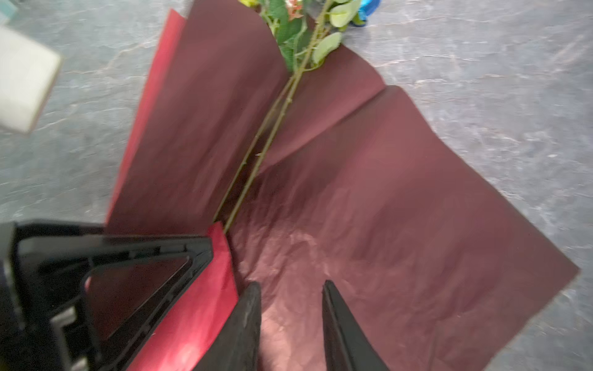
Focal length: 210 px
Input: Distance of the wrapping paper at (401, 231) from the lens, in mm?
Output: 219 mm
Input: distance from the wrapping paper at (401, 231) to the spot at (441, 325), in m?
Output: 0.082 m
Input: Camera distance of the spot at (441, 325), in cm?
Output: 19.0 cm
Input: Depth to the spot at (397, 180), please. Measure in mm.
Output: 235 mm
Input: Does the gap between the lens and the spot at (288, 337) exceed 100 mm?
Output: Yep
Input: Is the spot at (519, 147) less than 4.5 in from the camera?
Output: Nope
